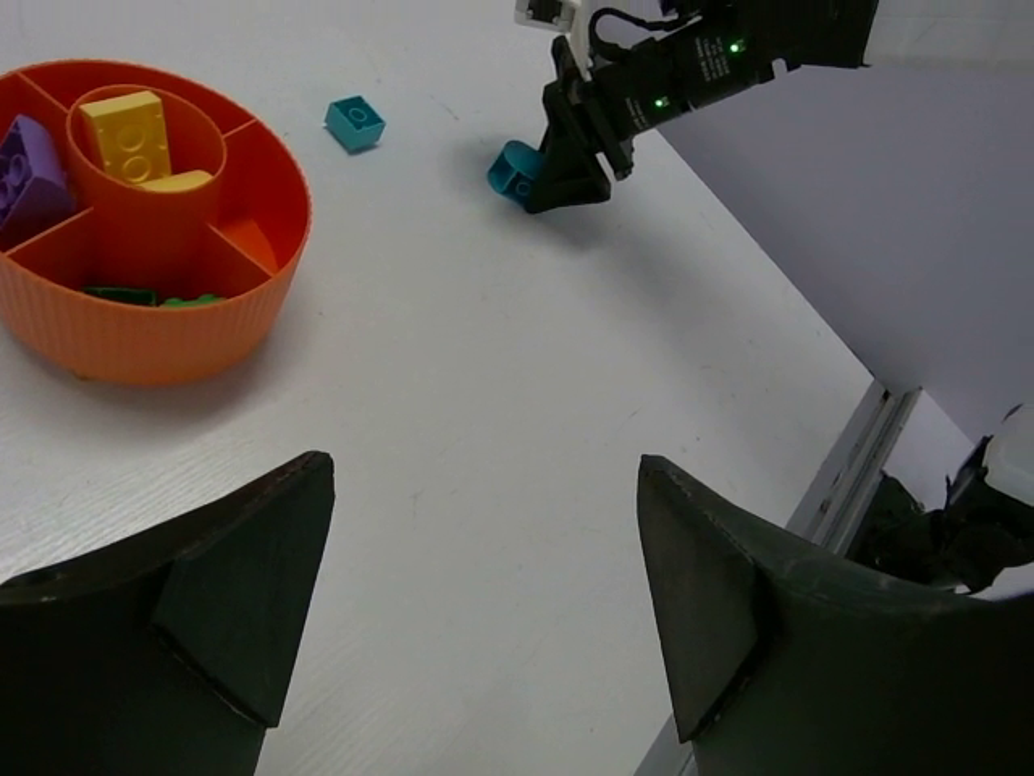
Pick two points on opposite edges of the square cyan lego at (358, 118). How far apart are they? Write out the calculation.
Real span ≈ 3.7 cm
Edges: (337, 138), (371, 107)
Span in the image = √((371 − 337)² + (138 − 107)²) = 46 px
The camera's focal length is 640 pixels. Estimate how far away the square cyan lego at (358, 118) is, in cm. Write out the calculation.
Depth = focal length × real span / span in the image = 640 × 3.7 / 46 = 51.5 cm
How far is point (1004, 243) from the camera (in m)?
0.636
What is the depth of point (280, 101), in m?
0.486
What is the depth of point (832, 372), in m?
0.682
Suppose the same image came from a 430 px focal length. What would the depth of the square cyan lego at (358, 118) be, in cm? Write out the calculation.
Depth = focal length × real span / span in the image = 430 × 3.7 / 46 = 34.6 cm
